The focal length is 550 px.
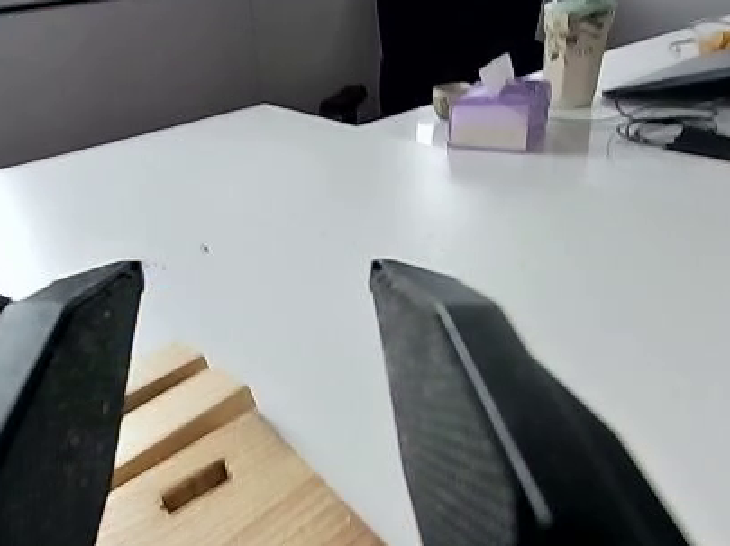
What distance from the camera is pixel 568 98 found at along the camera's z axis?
0.790 meters

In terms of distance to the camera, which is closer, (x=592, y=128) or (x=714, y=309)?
(x=714, y=309)

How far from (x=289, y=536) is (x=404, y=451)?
162 mm

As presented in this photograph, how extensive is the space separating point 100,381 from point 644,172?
25.37 inches

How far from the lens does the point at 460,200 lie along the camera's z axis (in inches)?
22.87

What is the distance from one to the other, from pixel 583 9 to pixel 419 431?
78.6cm

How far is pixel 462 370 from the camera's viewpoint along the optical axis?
6.9cm

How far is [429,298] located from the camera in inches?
3.20

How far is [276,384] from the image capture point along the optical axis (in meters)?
0.340

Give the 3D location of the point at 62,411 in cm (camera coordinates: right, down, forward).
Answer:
(-3.8, 1.8, 6.5)

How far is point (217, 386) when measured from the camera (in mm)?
308

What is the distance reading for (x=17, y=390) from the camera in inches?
2.28

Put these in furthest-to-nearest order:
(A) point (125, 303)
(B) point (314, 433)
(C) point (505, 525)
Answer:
(B) point (314, 433), (A) point (125, 303), (C) point (505, 525)

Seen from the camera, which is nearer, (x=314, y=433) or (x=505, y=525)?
(x=505, y=525)

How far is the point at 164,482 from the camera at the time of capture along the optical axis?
25.1cm

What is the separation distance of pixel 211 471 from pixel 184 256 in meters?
0.278

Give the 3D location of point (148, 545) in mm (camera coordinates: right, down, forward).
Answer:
(-90, 113, 222)

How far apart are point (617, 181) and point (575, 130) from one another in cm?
16.5

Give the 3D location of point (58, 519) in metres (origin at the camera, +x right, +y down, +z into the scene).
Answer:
(-0.037, 0.030, 0.064)

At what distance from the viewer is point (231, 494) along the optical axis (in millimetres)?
243

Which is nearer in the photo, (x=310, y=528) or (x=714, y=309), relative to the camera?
(x=310, y=528)

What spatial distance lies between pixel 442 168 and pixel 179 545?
0.528 metres

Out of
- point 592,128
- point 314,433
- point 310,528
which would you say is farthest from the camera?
point 592,128
